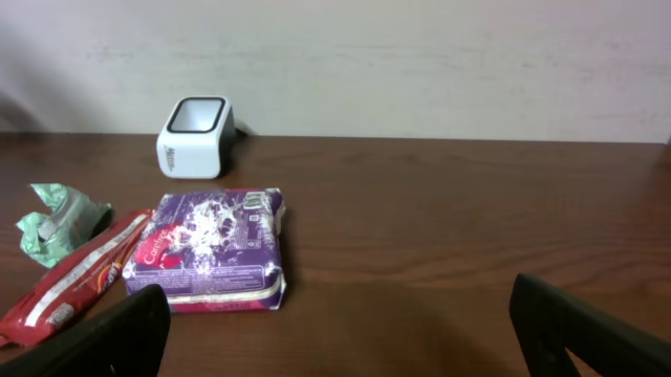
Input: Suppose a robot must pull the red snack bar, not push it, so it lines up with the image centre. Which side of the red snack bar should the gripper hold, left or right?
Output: right
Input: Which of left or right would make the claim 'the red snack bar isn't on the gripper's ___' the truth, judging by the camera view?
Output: right
